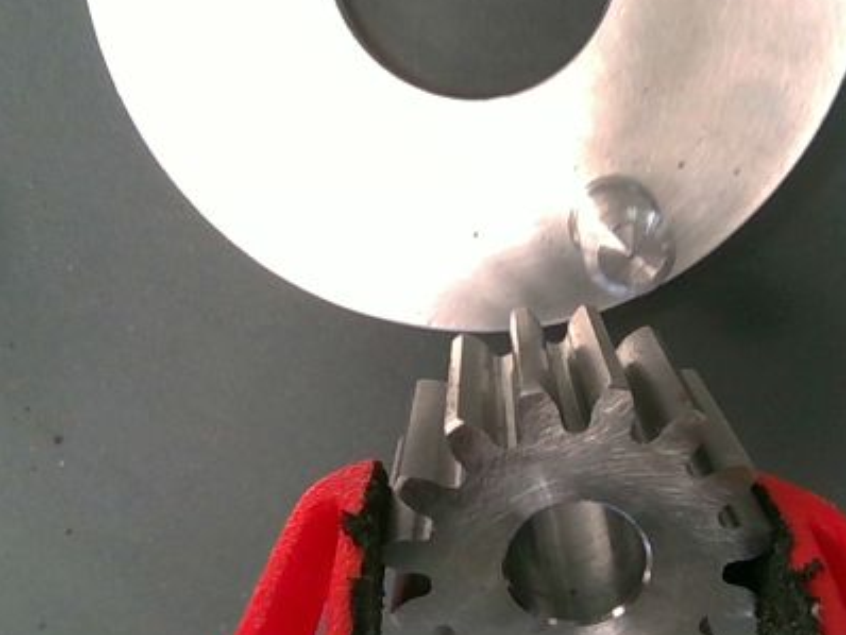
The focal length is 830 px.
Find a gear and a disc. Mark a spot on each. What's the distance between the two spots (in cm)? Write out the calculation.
Gear: pixel (602, 491), depth ≈ 8.5 cm
Disc: pixel (409, 204), depth ≈ 15.0 cm
Gap in the image plane ≈ 4.5 cm
Depth gap = 15.0 − 8.5 = 6.5 cm
Total distance = √(gap in the image plane² + depth gap²) = √(4.5² + 6.5²) = 7.9 cm
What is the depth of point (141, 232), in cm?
16.0
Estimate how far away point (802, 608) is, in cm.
7.6
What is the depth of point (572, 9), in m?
0.146
